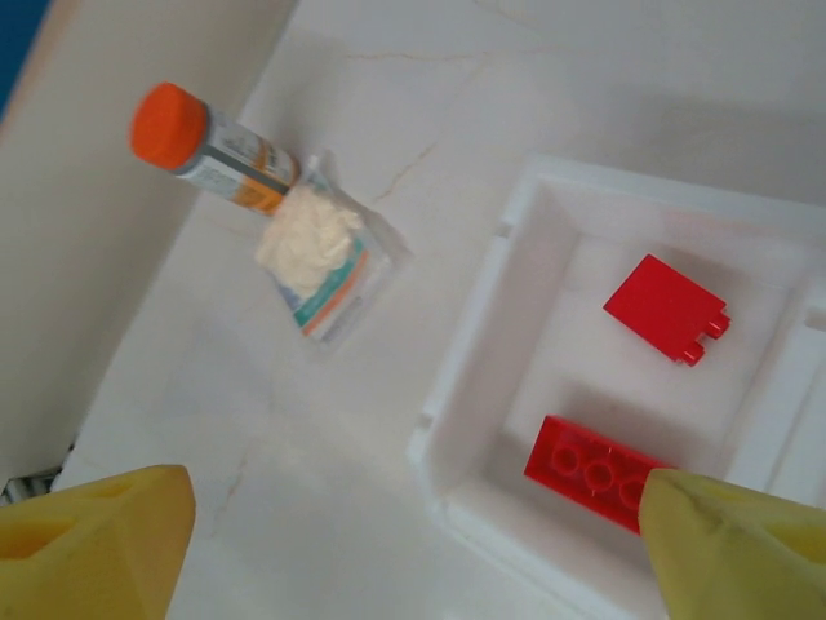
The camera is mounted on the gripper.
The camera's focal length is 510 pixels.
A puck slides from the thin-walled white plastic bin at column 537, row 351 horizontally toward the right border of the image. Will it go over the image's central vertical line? No
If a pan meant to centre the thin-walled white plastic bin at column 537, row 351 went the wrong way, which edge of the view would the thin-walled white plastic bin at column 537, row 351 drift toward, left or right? Right
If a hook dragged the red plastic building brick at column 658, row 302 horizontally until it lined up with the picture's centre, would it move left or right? Left
